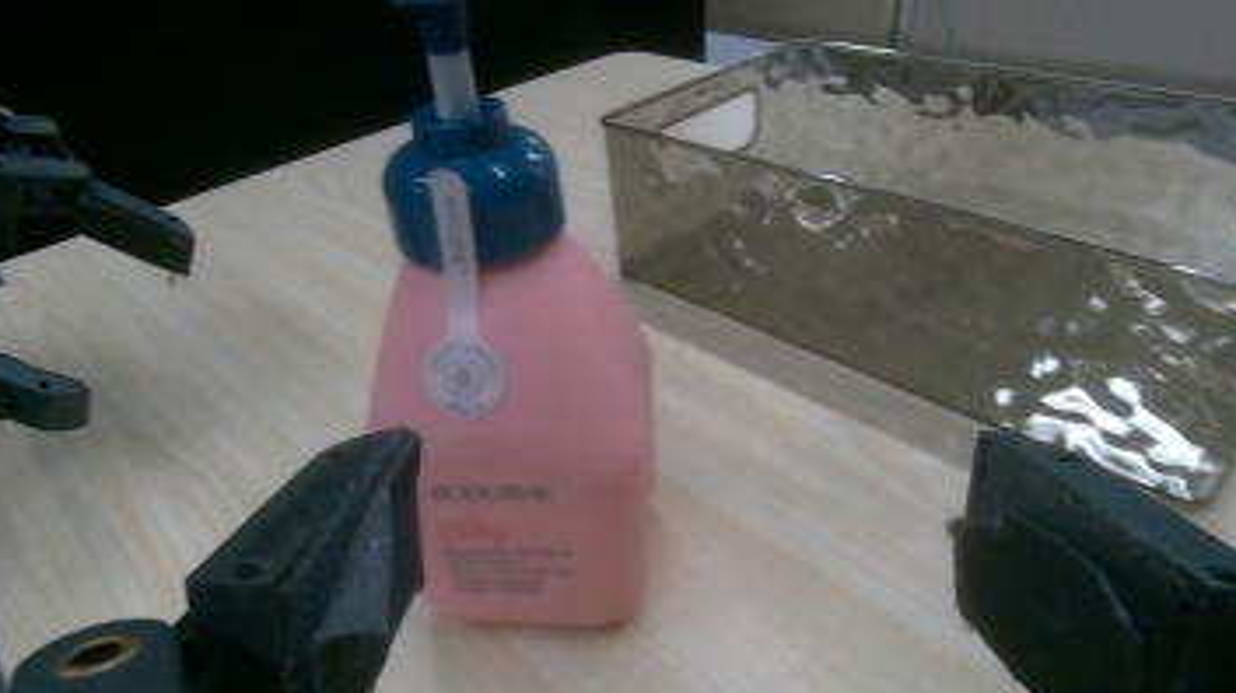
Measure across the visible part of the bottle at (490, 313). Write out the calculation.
Actual size ~ 5.6 cm
Edges: (390, 313), (628, 313)
Size in pixels = 628 - 390 = 238 px
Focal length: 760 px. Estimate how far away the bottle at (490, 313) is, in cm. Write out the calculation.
Depth = focal length * actual size / size in pixels = 760 * 5.6 / 238 = 17.9 cm
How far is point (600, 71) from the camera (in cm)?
66.4
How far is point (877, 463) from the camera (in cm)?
26.4
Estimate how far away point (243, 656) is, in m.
0.064
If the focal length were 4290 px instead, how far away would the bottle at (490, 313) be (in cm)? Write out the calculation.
Depth = focal length * actual size / size in pixels = 4290 * 5.6 / 238 = 100.9 cm
